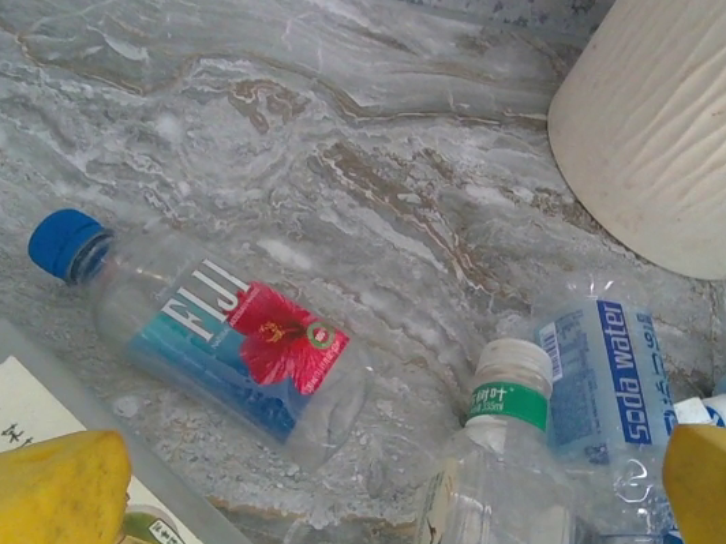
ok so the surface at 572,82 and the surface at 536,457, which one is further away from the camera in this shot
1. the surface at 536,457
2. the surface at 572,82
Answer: 2. the surface at 572,82
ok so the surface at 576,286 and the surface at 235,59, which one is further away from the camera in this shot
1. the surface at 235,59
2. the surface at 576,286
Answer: 1. the surface at 235,59
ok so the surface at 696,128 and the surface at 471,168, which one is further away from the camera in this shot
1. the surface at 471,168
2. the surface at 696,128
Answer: 1. the surface at 471,168
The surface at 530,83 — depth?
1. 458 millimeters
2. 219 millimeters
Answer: 1. 458 millimeters
